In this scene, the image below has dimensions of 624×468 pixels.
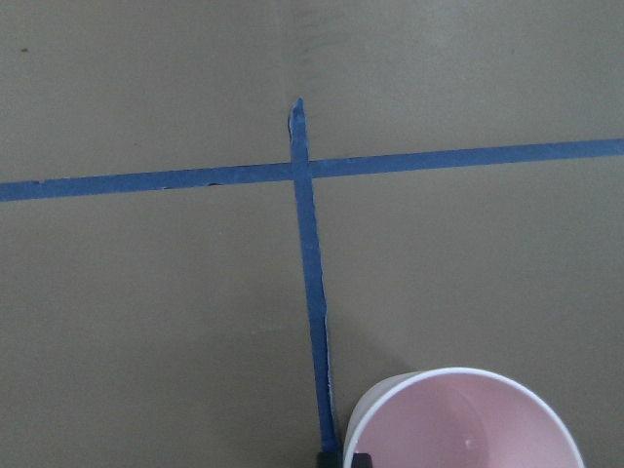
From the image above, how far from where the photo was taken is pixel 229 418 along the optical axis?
216 millimetres

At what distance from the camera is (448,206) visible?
246mm

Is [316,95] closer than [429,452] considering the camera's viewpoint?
No

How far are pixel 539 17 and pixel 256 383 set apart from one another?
0.270m

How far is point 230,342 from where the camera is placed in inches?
8.76

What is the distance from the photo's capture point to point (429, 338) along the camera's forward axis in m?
0.231

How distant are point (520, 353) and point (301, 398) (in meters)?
0.114

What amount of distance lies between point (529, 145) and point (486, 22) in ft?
0.265

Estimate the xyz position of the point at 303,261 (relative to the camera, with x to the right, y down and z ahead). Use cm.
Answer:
(-0.5, 1.3, 23.4)

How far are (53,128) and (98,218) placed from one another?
5.6cm

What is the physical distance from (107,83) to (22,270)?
107mm

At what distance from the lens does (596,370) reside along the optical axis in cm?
23.4

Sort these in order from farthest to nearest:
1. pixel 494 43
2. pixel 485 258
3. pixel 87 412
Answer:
pixel 494 43 > pixel 485 258 > pixel 87 412

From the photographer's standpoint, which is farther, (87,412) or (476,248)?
(476,248)

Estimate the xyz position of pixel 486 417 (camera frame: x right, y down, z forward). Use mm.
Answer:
(84, 88, 219)

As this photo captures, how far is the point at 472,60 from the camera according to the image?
266 mm

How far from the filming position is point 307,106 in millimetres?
252

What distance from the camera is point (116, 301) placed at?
8.75 inches

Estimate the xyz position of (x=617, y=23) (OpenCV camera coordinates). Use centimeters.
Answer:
(19.0, -13.2, 28.0)

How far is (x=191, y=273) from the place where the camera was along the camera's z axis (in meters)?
0.228

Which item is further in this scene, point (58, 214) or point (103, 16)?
point (103, 16)

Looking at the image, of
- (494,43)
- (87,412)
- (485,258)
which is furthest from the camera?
(494,43)
